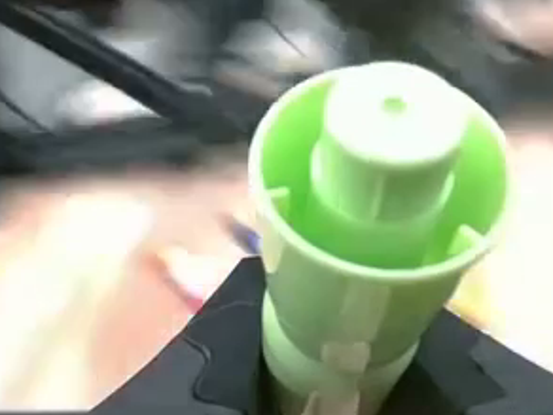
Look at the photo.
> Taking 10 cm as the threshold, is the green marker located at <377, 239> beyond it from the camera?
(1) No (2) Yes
(1) No
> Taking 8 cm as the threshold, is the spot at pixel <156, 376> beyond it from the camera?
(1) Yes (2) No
(2) No
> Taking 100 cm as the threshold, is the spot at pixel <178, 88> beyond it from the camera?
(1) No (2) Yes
(1) No
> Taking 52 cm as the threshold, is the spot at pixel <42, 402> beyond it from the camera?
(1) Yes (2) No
(2) No
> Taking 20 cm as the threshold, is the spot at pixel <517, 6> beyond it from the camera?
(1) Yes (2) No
(1) Yes
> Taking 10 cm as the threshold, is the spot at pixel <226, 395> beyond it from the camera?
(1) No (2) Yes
(1) No
